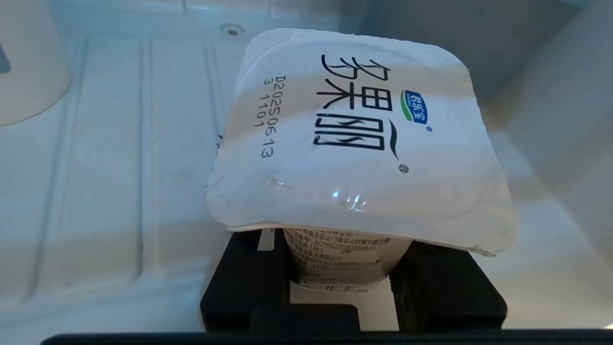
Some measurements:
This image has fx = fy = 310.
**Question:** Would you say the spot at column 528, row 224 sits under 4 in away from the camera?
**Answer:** No.

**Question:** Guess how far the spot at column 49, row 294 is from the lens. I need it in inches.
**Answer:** 3.5

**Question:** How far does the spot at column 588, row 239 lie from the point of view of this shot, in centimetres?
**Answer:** 14.0

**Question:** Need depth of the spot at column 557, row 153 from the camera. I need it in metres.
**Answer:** 0.149

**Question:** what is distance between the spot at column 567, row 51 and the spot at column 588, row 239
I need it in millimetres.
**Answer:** 86

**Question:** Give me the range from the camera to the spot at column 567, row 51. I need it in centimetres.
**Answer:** 14.1

